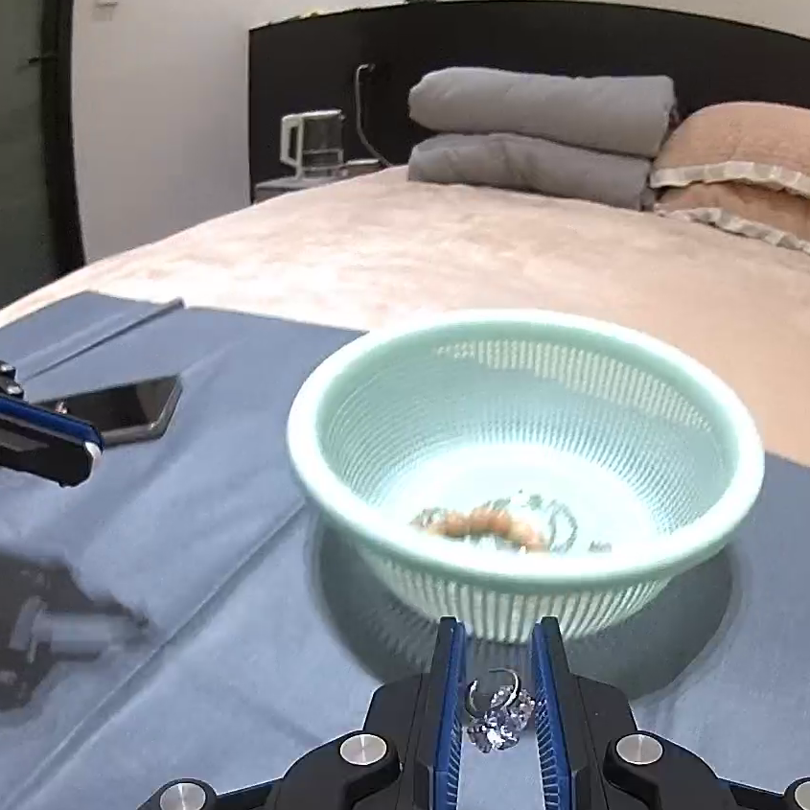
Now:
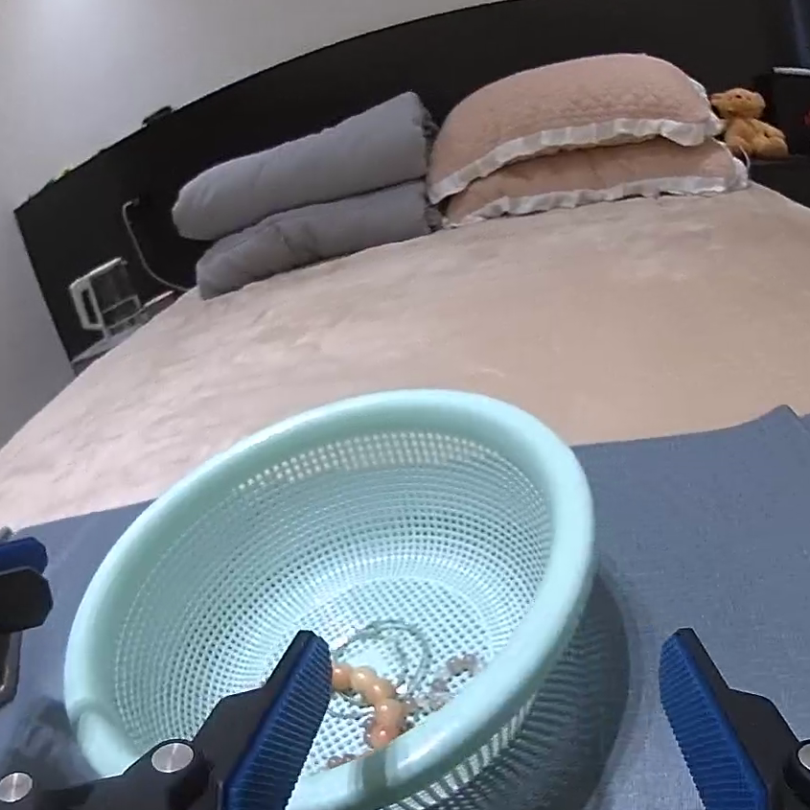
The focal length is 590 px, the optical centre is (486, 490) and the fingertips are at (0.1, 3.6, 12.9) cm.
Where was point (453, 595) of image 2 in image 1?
[609, 500]
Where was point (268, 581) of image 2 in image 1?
[453, 430]
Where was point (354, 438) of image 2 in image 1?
[571, 349]
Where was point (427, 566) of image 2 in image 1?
[592, 471]
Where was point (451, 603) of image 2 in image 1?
[606, 505]
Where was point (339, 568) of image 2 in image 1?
[517, 445]
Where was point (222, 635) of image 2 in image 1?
[402, 454]
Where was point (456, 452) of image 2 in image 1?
[662, 397]
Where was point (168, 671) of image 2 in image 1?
[353, 462]
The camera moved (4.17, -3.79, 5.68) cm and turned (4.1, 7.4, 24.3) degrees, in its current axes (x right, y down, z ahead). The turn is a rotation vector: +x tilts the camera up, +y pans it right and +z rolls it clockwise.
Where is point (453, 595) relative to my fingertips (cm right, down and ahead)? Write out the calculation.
Same point in image 1: (609, 500)
Lens distortion: small
With the camera's turn undone = (609, 500) rotated by (-4.1, -7.4, -24.3) degrees = (536, 506)
Disparity in y = 506 - 595 = -89 px
Pixels from centre = 506 - 490 = 16 px
Depth = (focal length * move down - pixels from centre * move ahead) / disparity = (590 * (-3.79) - 16 * 5.68) / (-89) = (-2236.1 - 90.88) / (-89) = -2326.98 / (-89) = 26.1 cm
Right of the camera = (x - centre x) * depth / focal length = (453 - 486) * 26.1 / 590 = -1.5 cm
Down from the camera = (y - centre y) * depth / focal length = (595 - 490) * 26.1 / 590 = 4.6 cm
Offset = (right, down, depth) - fingertips = (-1.5, 4.6, 26.1) - (0.1, 3.6, 12.9) = (-1.6, 1.0, 13.2) cm
Between the fingers? no
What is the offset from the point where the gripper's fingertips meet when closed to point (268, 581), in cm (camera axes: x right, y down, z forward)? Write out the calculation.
Same point in image 1: (453, 430)
Lens distortion: too large to triangulate
Depth by eye: about 28.0 cm
Right of the camera: about -10.9 cm
Down from the camera: about 4.6 cm
Offset = (right, down, depth) - fingertips = (-10.9, 4.6, 28.0) - (0.1, 3.6, 12.9) = (-11.0, 1.0, 15.1) cm
Between the fingers? no
